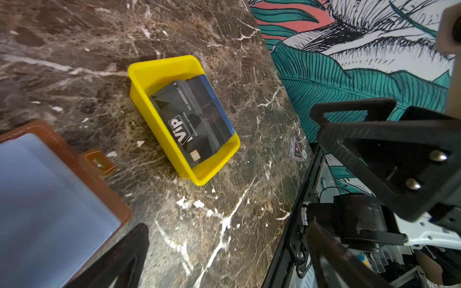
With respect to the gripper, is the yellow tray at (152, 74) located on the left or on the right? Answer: left
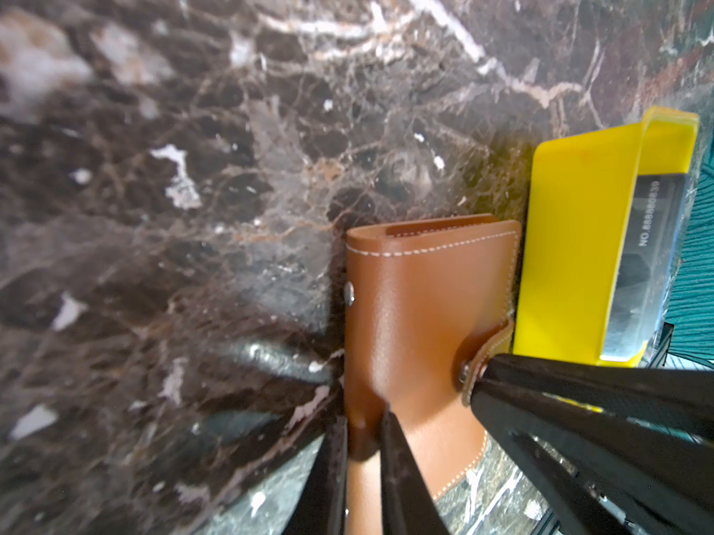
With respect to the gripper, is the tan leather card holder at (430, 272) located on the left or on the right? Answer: right
